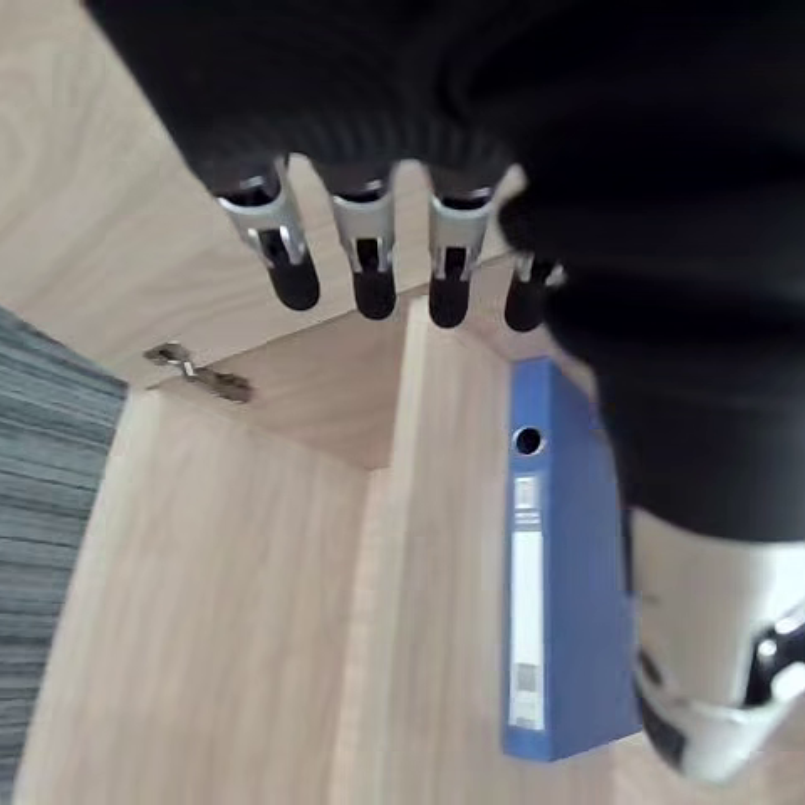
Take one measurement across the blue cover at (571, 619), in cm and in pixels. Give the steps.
Physical size ~ 25.9 cm
Edges: (571, 383), (571, 755)
Apparent size = 755 - 383 = 372 px
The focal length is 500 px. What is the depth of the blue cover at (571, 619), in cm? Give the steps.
Depth = focal length * physical size / apparent size = 500 * 25.9 / 372 = 34.8 cm
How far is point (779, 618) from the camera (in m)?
0.08
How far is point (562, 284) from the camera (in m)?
0.07
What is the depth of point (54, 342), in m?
0.53
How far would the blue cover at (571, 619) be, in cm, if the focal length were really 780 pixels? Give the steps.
Depth = focal length * physical size / apparent size = 780 * 25.9 / 372 = 54.3 cm
